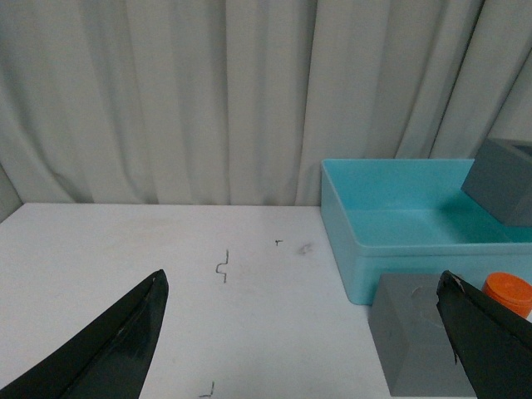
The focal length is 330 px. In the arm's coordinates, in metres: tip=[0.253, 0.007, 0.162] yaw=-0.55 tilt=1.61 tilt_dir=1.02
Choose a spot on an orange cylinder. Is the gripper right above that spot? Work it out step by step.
Orange cylinder: pixel (507, 288)
Where the gripper would land: below the image
Offset right in the image ≈ 0.244 m
Offset up in the image ≈ 0.176 m
Image right, in the arm's axes = (cos(yaw), sin(yaw)) = (cos(-0.55), sin(-0.55)) = (0.853, -0.523)
Image up, in the arm's axes = (-sin(yaw), cos(yaw)) = (0.523, 0.853)
Move = offset right · image right + offset up · image up = 0.244 · (0.853, -0.523) + 0.176 · (0.523, 0.853) = (0.300, 0.023) m
Goal = tip + move = (0.253, 0.007) + (0.300, 0.023) = (0.553, 0.030) m
Length of the move = √(0.300² + 0.023²) = 0.301 m
Lined up (within 0.02 m)? 0.301 ≥ 0.02, so no
